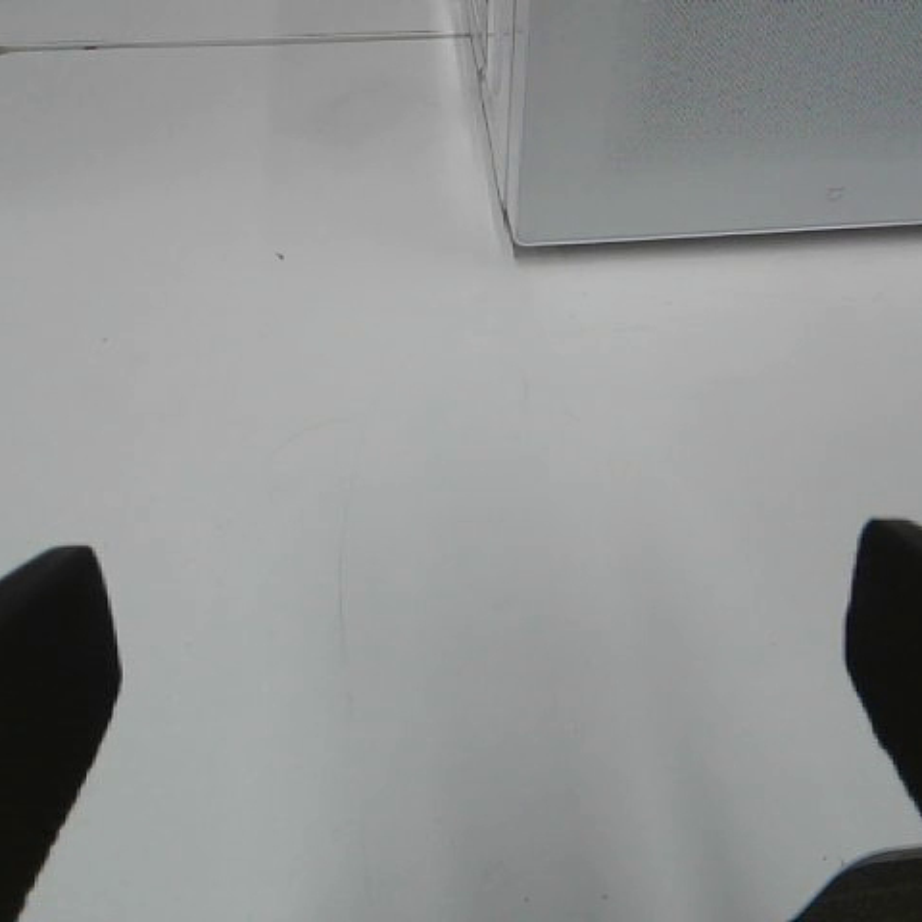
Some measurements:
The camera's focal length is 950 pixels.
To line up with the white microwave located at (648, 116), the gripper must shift right.
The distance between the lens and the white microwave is 48.5 cm.
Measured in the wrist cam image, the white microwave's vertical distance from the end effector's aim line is 4.4 cm up.
